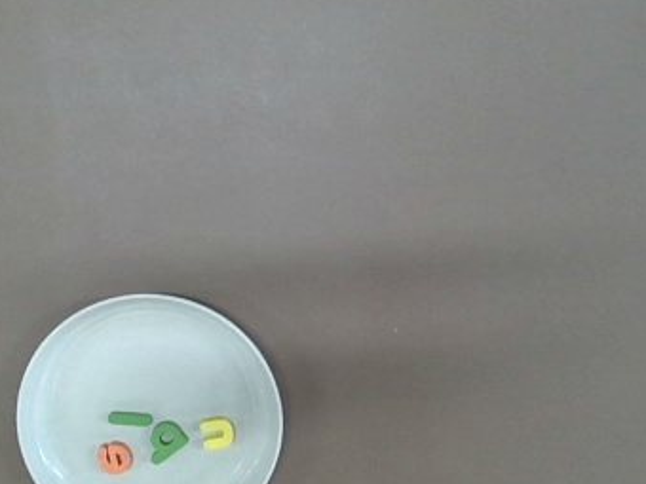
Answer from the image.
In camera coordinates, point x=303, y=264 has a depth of 55.2 centimeters.
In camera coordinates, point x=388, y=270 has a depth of 55.8 centimeters.
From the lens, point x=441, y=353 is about 56.9 centimeters away.
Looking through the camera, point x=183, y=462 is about 55.7 centimeters away.
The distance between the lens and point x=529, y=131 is 55.5 centimeters.
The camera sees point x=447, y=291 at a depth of 56.4 centimeters.
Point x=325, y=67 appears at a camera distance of 53.7 centimeters.
